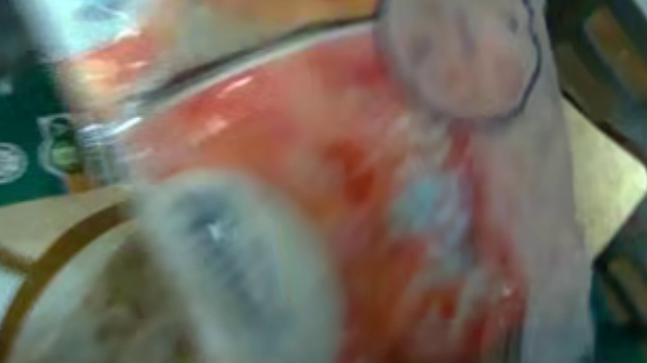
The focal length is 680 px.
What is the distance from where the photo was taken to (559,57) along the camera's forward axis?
20.1 centimetres

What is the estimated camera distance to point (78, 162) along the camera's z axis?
21.6 cm

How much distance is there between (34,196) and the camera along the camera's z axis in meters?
0.211

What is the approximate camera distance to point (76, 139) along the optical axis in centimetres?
21.9

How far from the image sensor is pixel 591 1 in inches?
6.87

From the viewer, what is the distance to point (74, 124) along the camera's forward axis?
0.221 m
